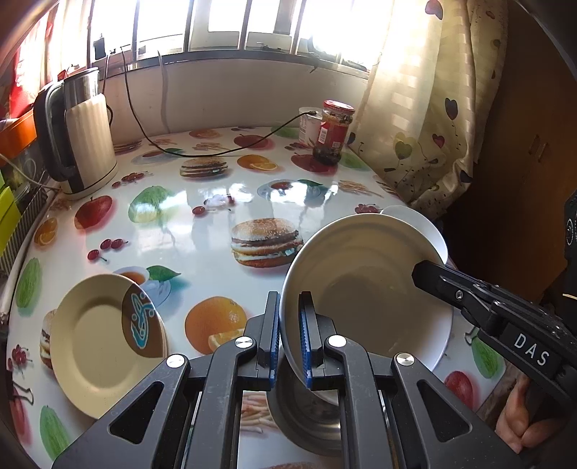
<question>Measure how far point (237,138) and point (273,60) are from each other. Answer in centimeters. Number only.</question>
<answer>23.8</answer>
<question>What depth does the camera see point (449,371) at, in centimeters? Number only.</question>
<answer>18.6</answer>
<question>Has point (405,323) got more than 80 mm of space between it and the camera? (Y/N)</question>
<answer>Y</answer>
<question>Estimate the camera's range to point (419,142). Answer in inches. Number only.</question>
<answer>20.0</answer>
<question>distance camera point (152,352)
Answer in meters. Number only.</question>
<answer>0.143</answer>
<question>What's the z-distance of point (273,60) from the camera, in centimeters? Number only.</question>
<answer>42.9</answer>
